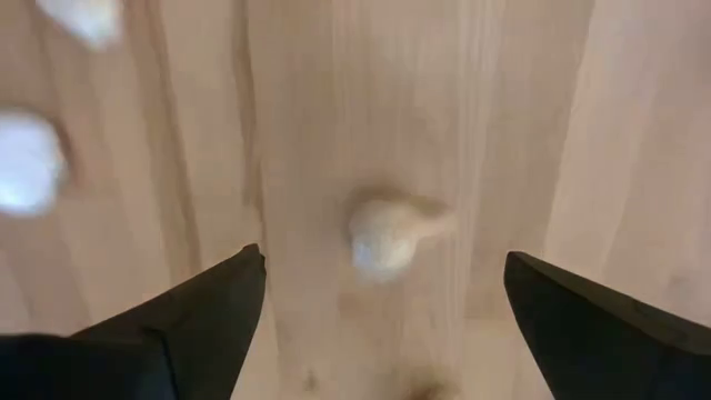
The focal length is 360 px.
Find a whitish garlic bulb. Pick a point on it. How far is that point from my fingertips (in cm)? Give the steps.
Where the fingertips would meet: at (393, 264), depth ≈ 10.9 cm
Whitish garlic bulb: at (30, 153), depth ≈ 19.4 cm
Ahead = object depth - fingertip depth = 19.4 - 10.9 = 8.5 cm
Right of the fingertips ≈ -18.9 cm
Down from the fingertips ≈ -4.5 cm
Total distance = √(ahead² + right² + down²) = √(8.5² + (-18.9)² + (-4.5)²) = 21.2 cm
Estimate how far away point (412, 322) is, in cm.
26.5
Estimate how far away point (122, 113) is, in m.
0.212
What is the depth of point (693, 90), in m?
0.204
